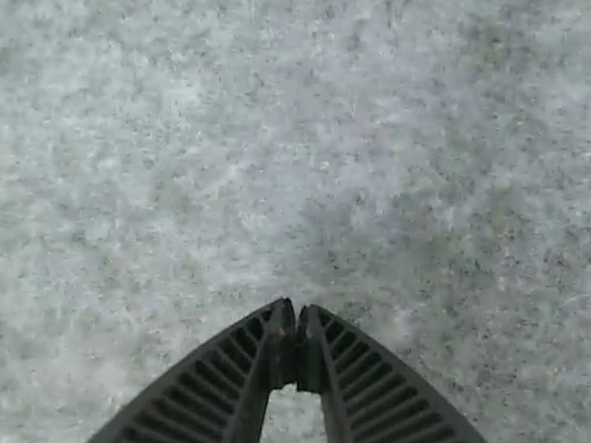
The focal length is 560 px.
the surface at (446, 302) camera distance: 0.148 meters
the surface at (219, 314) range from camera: 0.150 meters
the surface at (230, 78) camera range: 0.157 meters
